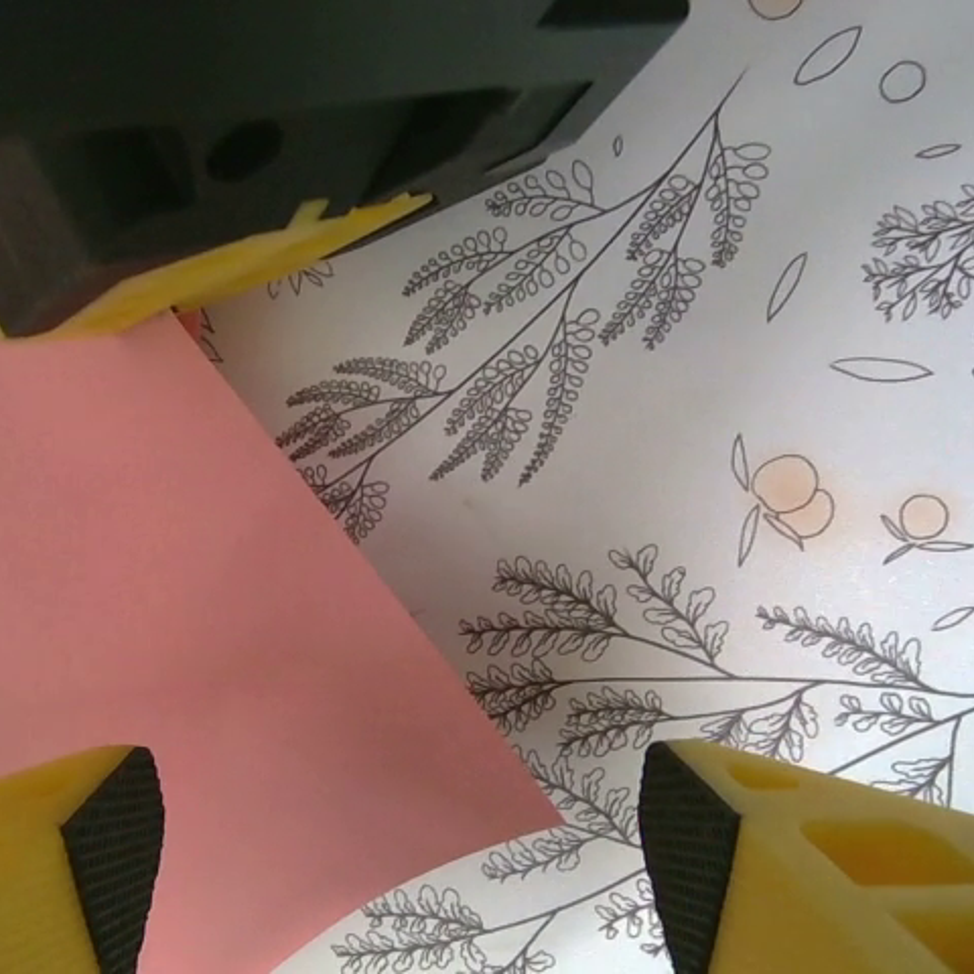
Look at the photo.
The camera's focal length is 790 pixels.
Prompt: Along the direction of approach, how far does the pink paper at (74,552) lie ahead of the tips, in m? Digits only.
Response: 0.046

Prompt: If the end effector should aim straight at the pink paper, what in-plane move is needed, in m? Digits only. Count right and up as positive.
Response: -0.055, 0.004

